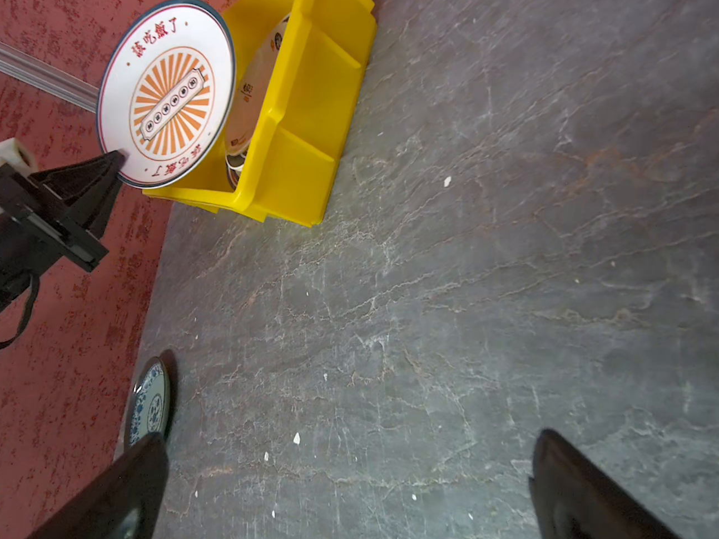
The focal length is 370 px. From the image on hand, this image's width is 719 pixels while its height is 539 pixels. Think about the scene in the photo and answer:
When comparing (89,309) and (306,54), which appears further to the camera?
(89,309)

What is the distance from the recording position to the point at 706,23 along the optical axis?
190 millimetres

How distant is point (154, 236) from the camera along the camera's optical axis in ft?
2.565

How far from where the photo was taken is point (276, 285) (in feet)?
1.354

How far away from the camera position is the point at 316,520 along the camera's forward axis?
301mm

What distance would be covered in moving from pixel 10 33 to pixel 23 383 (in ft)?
1.809

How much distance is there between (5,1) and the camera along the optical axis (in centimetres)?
52.1

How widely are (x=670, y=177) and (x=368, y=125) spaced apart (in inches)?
9.51

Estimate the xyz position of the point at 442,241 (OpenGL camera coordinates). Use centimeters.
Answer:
(6.0, 2.0, -27.3)

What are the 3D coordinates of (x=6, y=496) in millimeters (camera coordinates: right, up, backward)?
(-559, -336, -591)

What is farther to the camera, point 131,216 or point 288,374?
point 131,216

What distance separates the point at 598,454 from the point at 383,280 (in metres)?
0.167

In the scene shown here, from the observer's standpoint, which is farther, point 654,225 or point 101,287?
point 101,287

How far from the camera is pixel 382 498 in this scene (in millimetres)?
265

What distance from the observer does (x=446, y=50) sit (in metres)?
0.310

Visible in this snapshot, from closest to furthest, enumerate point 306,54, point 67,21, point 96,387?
point 306,54, point 67,21, point 96,387

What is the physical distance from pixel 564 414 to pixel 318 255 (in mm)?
239

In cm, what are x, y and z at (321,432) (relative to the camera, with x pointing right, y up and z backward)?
(-3.2, -12.5, -31.8)

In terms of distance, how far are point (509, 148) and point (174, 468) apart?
1.683 ft

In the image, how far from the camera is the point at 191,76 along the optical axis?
0.351 metres

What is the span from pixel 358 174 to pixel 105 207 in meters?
0.250

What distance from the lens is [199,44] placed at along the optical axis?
34.6cm

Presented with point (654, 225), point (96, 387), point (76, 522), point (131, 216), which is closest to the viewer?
point (76, 522)
